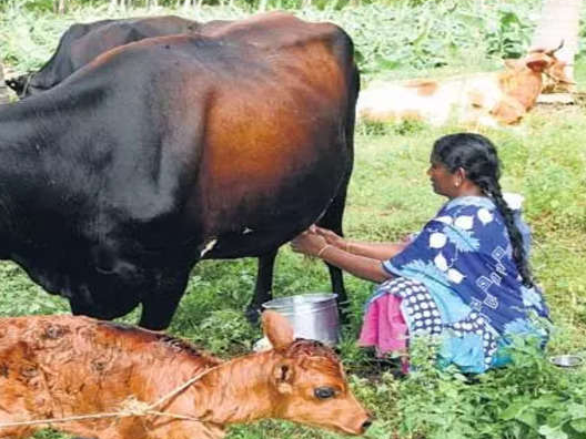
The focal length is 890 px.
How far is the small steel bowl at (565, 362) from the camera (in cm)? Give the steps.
Endpoints: (550, 360), (583, 361)
Real span: about 13.9 cm
Span in pixels = sqrt((583 - 550)^2 + (361 - 360)^2) = 33 px
Distance from the camera = focal length * real span / span in pixels = 890 * 13.9 / 33 = 374.9 cm
